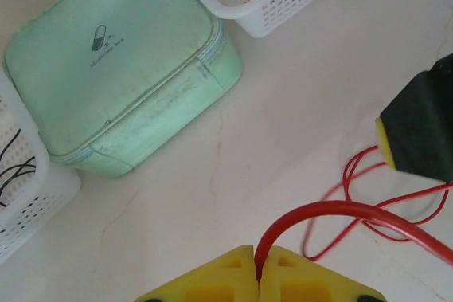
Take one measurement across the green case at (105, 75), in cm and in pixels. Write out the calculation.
Physical size ~ 23.3 cm
Edges: (39, 131), (196, 0)
Size in the image = sqrt((196 - 39)**2 + (131 - 0)**2) = 204 px
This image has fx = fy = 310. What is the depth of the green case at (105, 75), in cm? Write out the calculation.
Depth = focal length * physical size / size in the image = 310 * 23.3 / 204 = 35.4 cm
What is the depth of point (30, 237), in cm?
42.6
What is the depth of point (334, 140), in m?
0.37
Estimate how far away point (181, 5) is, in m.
0.36
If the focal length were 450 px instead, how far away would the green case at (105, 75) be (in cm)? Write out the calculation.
Depth = focal length * physical size / size in the image = 450 * 23.3 / 204 = 51.4 cm
